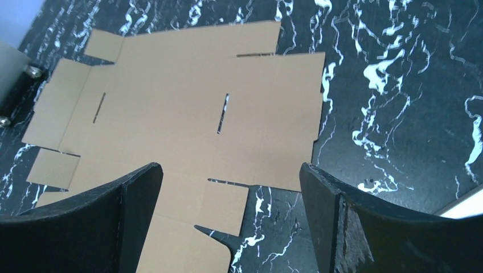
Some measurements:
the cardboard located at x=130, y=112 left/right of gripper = Left.
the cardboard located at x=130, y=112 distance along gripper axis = 21.6 cm.
